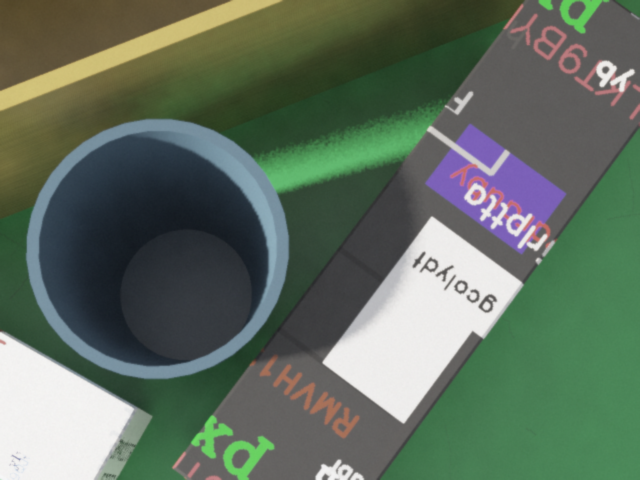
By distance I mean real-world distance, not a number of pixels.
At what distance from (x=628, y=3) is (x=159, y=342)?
0.179m

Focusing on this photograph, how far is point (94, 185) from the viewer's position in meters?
0.496

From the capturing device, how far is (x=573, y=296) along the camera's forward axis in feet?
1.885

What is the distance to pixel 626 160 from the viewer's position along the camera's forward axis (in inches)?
22.85

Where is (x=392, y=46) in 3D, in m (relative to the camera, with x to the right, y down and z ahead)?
(0.022, -0.057, 0.561)

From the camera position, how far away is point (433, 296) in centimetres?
48.4

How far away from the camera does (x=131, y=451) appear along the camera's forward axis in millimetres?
565

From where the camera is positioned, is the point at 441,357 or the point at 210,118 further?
the point at 210,118

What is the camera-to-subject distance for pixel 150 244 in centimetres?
57.3

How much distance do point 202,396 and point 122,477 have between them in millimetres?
34

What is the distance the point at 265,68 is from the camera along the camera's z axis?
0.525 meters

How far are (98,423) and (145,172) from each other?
0.072 m

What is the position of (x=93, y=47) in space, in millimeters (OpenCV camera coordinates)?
(-70, -59, 583)

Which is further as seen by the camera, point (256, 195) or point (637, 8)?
point (637, 8)

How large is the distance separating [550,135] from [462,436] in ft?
0.387

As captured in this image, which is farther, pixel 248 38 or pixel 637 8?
pixel 637 8

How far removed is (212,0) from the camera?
58.5 centimetres
